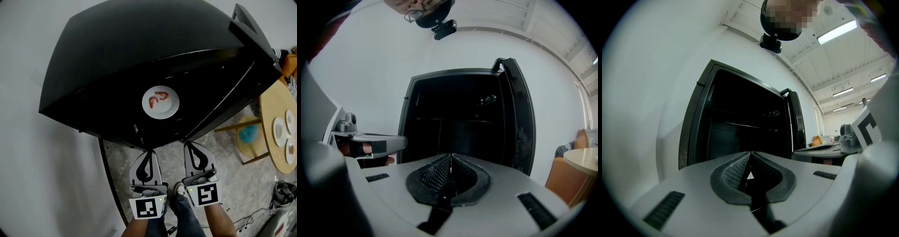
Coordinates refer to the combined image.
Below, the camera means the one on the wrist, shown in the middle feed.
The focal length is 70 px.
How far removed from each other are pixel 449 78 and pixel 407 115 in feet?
0.677

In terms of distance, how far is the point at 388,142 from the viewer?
0.109m

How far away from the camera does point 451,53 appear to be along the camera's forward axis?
721mm

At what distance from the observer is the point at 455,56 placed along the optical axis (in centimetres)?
70.5

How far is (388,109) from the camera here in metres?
0.524

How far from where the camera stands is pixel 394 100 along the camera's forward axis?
1.913 feet

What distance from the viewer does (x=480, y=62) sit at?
0.652 meters

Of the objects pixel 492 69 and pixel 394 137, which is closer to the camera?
pixel 394 137

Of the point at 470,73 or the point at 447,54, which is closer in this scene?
the point at 470,73

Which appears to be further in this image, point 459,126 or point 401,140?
point 459,126

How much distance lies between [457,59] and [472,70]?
73.7cm

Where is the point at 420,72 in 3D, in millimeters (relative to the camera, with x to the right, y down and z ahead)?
(-332, -524, 670)

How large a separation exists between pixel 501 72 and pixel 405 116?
37.0 centimetres

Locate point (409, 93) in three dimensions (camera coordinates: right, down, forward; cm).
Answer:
(-17.1, -10.8, 25.7)

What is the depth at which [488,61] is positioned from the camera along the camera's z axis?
64.0 centimetres

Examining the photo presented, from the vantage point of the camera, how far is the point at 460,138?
446 mm

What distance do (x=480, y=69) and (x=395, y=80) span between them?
2.633 ft
